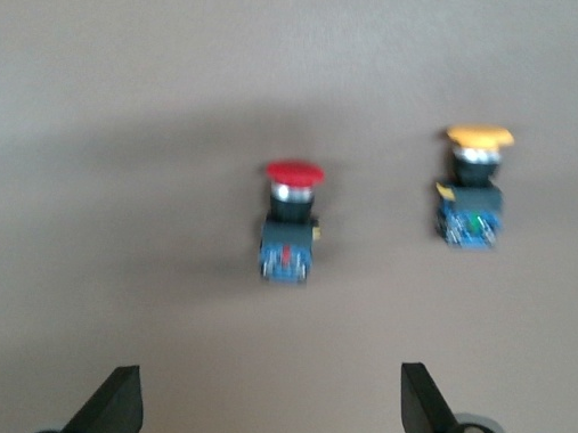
the yellow-capped button at (473, 194) left/right of gripper: Right.
TCP advance needed to reach the yellow-capped button at (473, 194): 5 inches.
